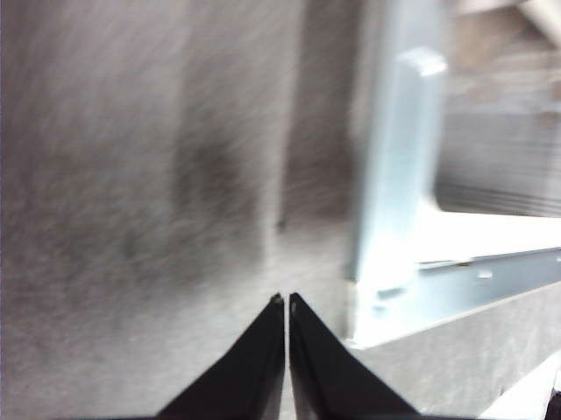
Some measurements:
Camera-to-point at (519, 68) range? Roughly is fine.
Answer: 26 cm
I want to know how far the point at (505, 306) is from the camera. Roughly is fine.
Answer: 32 cm
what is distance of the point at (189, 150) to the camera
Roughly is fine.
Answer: 12 cm
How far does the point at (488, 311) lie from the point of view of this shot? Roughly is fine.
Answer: 30 cm
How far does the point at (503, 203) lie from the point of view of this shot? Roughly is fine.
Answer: 28 cm
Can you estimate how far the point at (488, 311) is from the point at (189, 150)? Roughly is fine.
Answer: 27 cm
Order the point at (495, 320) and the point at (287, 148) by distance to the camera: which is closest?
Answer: the point at (287, 148)
